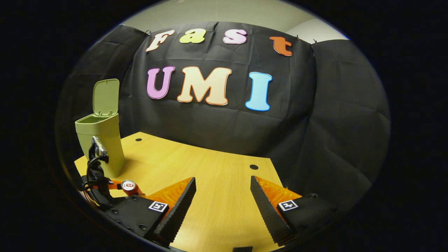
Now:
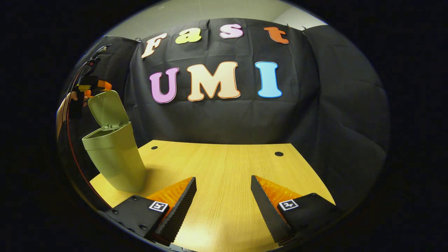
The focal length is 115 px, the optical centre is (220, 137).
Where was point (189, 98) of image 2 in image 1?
[178, 98]
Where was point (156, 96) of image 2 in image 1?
[149, 90]
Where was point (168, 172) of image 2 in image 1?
[145, 164]
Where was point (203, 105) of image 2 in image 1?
[190, 107]
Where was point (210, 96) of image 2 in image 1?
[198, 99]
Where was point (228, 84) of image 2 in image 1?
[217, 90]
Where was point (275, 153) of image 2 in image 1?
[250, 165]
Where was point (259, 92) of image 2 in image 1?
[247, 103]
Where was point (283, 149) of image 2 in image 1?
[260, 163]
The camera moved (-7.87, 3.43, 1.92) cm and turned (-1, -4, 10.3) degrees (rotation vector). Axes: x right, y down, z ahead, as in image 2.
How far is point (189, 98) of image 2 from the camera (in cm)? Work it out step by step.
Match in image 1: (178, 98)
Lens distortion: too large to triangulate
Depth by eye ≈ 71.4 cm
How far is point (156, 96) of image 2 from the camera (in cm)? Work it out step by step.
Match in image 1: (149, 90)
Lens distortion: too large to triangulate
Depth by eye ≈ 73.5 cm
